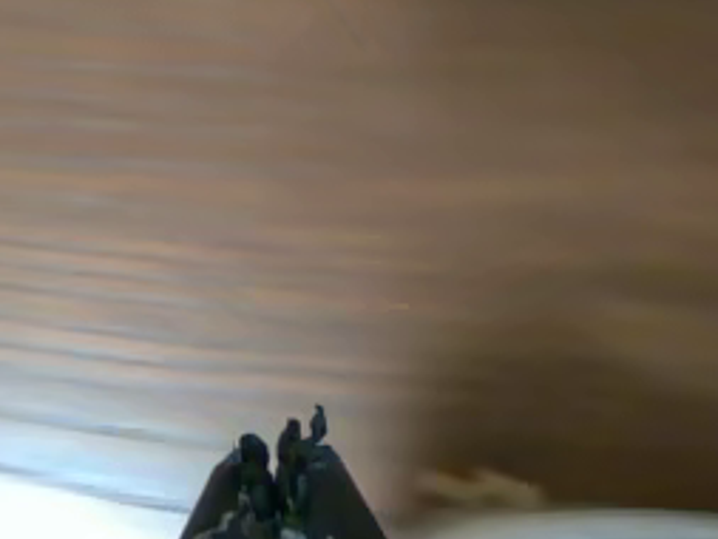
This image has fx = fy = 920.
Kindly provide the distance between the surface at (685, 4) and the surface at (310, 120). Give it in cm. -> about 9.4 centimeters
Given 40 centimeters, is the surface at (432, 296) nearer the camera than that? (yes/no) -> yes
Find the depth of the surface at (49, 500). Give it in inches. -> about 9.0 inches
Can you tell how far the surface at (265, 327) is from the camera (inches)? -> about 9.0 inches
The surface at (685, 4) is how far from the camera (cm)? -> about 22.7 centimeters
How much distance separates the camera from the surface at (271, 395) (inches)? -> about 9.1 inches
